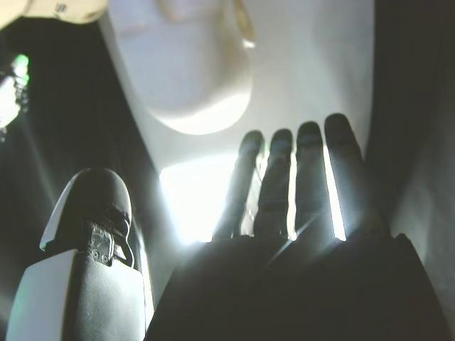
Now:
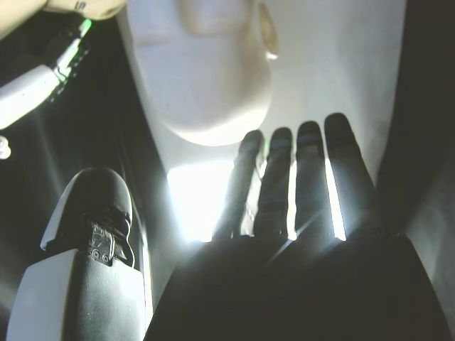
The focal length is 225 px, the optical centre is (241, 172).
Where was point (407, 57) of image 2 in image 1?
[380, 45]
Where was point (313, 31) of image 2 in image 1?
[290, 25]
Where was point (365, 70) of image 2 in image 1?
[343, 59]
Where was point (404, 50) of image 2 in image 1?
[377, 38]
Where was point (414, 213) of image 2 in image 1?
[400, 195]
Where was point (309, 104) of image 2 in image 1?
[292, 95]
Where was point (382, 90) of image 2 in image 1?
[360, 78]
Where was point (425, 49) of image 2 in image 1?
[396, 36]
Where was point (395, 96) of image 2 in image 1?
[373, 82]
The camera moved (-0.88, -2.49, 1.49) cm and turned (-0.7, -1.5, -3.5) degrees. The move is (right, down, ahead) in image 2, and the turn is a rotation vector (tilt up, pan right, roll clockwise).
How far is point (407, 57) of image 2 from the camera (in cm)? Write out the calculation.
Same point in image 1: (380, 45)
Lens distortion: too large to triangulate
Estimated depth ≈ 41.2 cm
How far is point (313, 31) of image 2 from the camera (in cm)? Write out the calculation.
Same point in image 1: (290, 25)
Lens distortion: too large to triangulate
Estimated depth ≈ 41.9 cm
